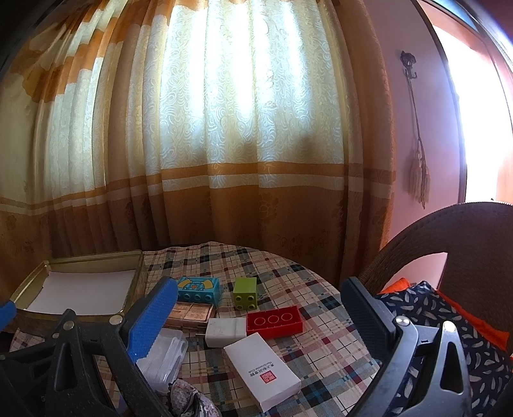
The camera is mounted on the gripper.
Could you tell me whether the green cube would fit into a gap 20 millimeters wide?
Answer: no
How far do you reckon the green cube at (244, 290) is from the shallow gold tin tray at (118, 259)?
Answer: around 270 millimeters
The green cube is how far from the camera?
Answer: around 248 millimeters
distance from camera to the shallow gold tin tray at (118, 259)?
Answer: around 315 millimeters
